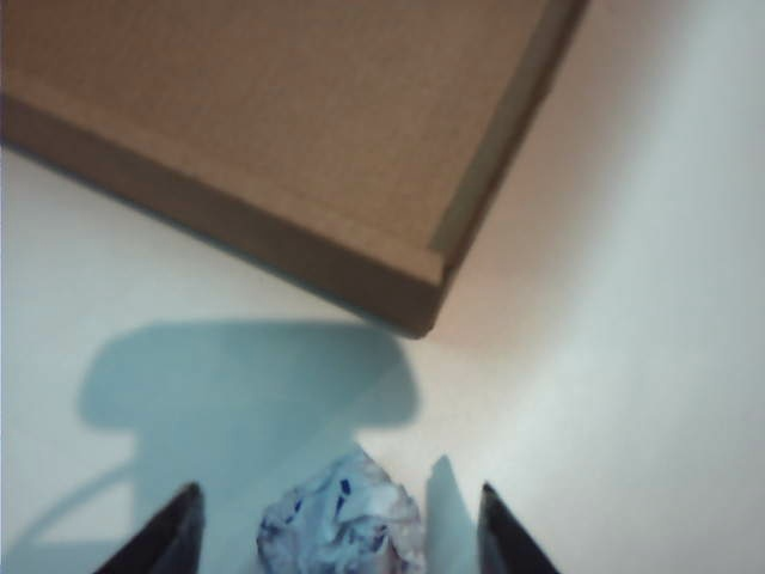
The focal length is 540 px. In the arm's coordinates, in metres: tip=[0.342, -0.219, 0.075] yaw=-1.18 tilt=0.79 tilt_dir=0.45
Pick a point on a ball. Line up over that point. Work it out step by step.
Ball: at (343, 527)
Going straight down, the gripper lands at: (354, 494)
Gap right in the picture: about -0.002 m
Gap up in the picture: about -0.007 m
Picture right, in the arm's axes = (cos(yaw), sin(yaw)) = (cos(-1.18), sin(-1.18)) = (0.381, -0.925)
Picture up, in the arm's axes = (-sin(yaw), cos(yaw)) = (0.925, 0.381)
Move = gap right * picture right + gap up * picture up = -0.002 * (0.381, -0.925) + (-0.007) * (0.925, 0.381) = (-0.007, -0.001) m
Goal = tip + move = (0.342, -0.219) + (-0.007, -0.001) = (0.335, -0.220) m
Distance to move = sqrt((-0.007)^2 + (-0.001)^2) = 0.007 m
Lined up before the move (within 0.02 m)? 0.007 < 0.02, so yes
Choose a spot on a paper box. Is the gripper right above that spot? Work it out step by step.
Paper box: at (359, 202)
Going straight down, the gripper lands at: (354, 494)
Gap right in the picture: about -0.003 m
Gap up in the picture: about 0.074 m
Picture right, in the arm's axes = (cos(yaw), sin(yaw)) = (cos(-1.18), sin(-1.18)) = (0.381, -0.925)
Picture up, in the arm's axes = (-sin(yaw), cos(yaw)) = (0.925, 0.381)
Move = gap right * picture right + gap up * picture up = -0.003 * (0.381, -0.925) + 0.074 * (0.925, 0.381) = (0.067, 0.031) m
Goal = tip + move = (0.342, -0.219) + (0.067, 0.031) = (0.409, -0.188) m
Distance to move = sqrt(0.067^2 + 0.031^2) = 0.074 m
Lined up (within 0.02 m)? 0.074 >= 0.02, so no
